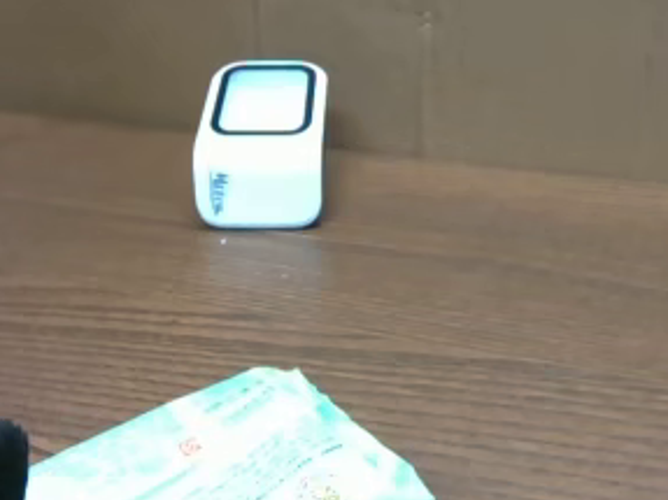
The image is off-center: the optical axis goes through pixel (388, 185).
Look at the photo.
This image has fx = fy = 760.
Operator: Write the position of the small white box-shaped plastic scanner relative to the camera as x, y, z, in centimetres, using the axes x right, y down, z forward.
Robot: -8.9, -2.9, 52.2
